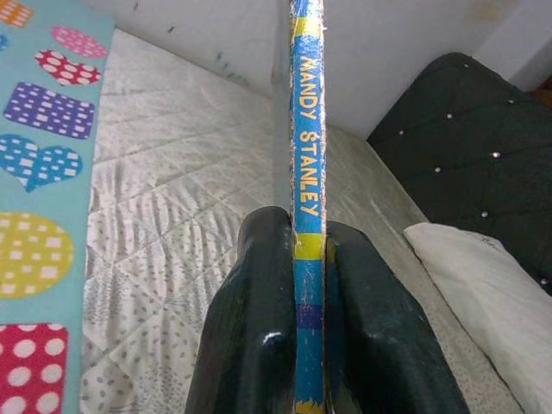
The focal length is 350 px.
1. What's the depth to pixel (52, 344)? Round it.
0.38 m
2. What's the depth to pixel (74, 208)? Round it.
0.52 m
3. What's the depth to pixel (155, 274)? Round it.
0.51 m
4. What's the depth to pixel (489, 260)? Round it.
1.00 m
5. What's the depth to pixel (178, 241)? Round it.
0.58 m
